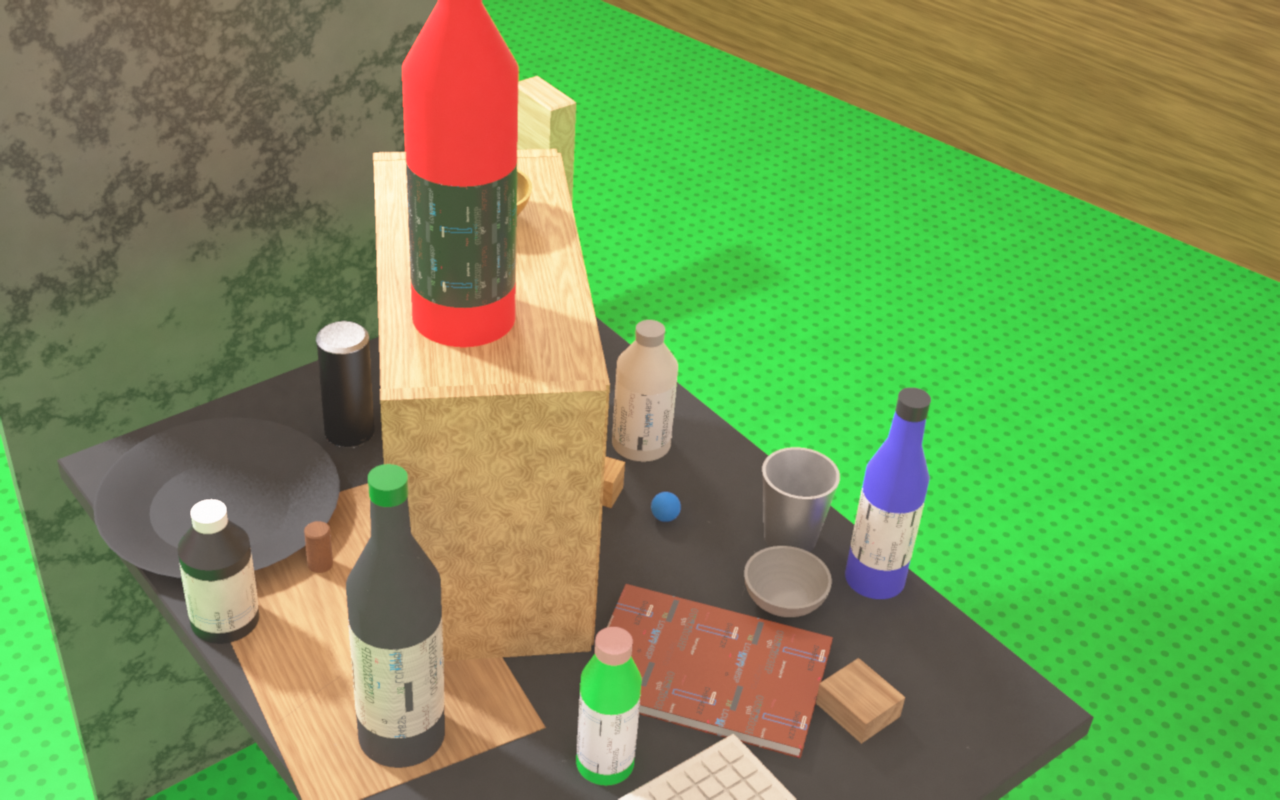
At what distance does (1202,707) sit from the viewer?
2.472m

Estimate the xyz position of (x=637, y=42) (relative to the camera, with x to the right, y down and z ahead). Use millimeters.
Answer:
(-7, -967, 4199)

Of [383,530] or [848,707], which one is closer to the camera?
[383,530]

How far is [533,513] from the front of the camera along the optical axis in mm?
1331

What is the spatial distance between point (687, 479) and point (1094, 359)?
178.2cm

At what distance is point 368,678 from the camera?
127.1cm

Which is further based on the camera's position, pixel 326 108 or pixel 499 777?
pixel 326 108

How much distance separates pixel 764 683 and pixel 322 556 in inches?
17.33

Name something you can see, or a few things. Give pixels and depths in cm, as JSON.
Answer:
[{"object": "can", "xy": [346, 384], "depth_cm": 159.9}]

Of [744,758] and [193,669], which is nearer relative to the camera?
[744,758]

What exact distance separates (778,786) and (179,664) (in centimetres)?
108.3

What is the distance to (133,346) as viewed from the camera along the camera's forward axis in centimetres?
178.7

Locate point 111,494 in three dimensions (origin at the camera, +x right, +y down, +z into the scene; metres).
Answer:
(-0.529, 0.095, 1.553)

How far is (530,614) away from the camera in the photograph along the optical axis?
140.9cm

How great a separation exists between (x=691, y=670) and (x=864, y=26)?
275.2cm

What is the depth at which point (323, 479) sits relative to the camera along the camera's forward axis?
62.58 inches

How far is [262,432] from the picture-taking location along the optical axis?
164.1 centimetres

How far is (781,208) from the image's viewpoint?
3.576 meters
